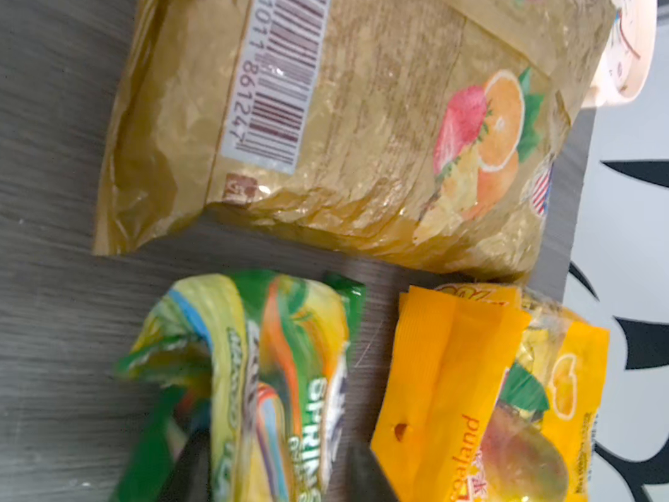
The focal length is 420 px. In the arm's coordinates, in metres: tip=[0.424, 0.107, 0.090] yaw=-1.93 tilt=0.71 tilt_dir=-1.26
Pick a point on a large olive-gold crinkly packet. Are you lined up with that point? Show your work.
Large olive-gold crinkly packet: pixel (373, 17)
Spot straight below the gripper: (172, 355)
Offset right in the image ~ 0.047 m
Offset up in the image ~ 0.108 m
Image right, in the arm's axes = (cos(yaw), sin(yaw)) = (cos(-1.93), sin(-1.93)) = (-0.352, -0.936)
Image up, in the arm's axes = (-sin(yaw), cos(yaw)) = (0.936, -0.352)
Move = offset right * image right + offset up * image up = 0.047 * (-0.352, -0.936) + 0.108 * (0.936, -0.352) = (0.085, -0.082) m
Target = tip + move = (0.424, 0.107) + (0.085, -0.082) = (0.509, 0.025) m
Length of the move = sqrt(0.085**2 + (-0.082)**2) = 0.118 m
Lined up (within 0.02 m)? 0.118 >= 0.02, so no
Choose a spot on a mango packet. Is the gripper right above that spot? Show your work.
Mango packet: pixel (457, 338)
Spot straight below the gripper: (172, 355)
Offset right in the image ~ 0.112 m
Offset up in the image ~ -0.004 m
Image right, in the arm's axes = (cos(yaw), sin(yaw)) = (cos(-1.93), sin(-1.93)) = (-0.352, -0.936)
Image up, in the arm's axes = (-sin(yaw), cos(yaw)) = (0.936, -0.352)
Move = offset right * image right + offset up * image up = 0.112 * (-0.352, -0.936) + (-0.004) * (0.936, -0.352) = (-0.043, -0.103) m
Target = tip + move = (0.424, 0.107) + (-0.043, -0.103) = (0.381, 0.004) m
Length of the move = sqrt((-0.043)**2 + (-0.103)**2) = 0.112 m
Lined up (within 0.02 m)? 0.112 >= 0.02, so no
